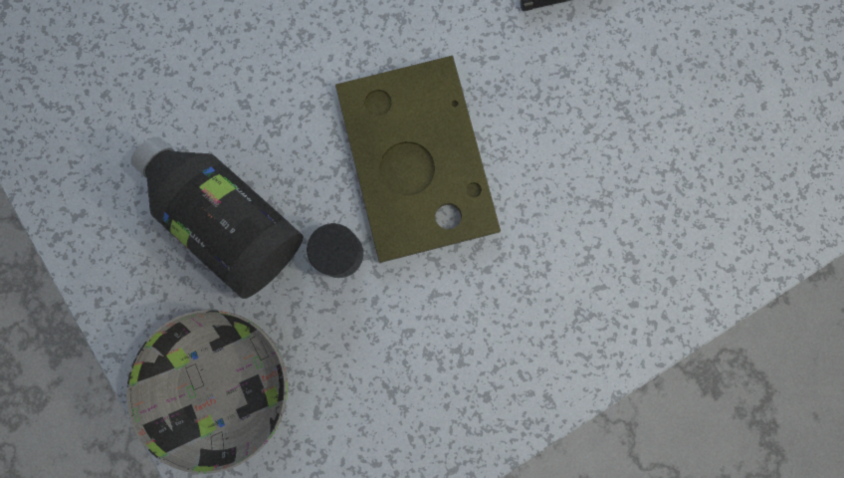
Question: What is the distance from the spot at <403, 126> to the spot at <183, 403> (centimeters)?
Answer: 27.6

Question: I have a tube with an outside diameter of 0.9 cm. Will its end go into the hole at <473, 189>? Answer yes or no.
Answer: Yes

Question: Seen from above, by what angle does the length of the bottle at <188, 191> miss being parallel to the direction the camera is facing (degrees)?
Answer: 45

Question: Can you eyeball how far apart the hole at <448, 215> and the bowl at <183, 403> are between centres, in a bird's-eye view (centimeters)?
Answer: 22.0

